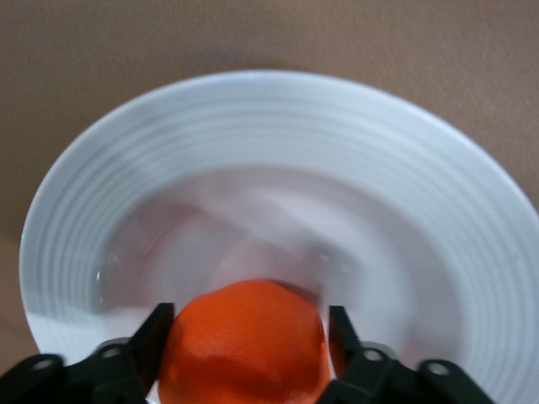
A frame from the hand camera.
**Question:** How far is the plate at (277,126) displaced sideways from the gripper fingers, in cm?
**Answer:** Right 1.2 centimeters.

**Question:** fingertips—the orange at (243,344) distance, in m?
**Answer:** About 0.049 meters.

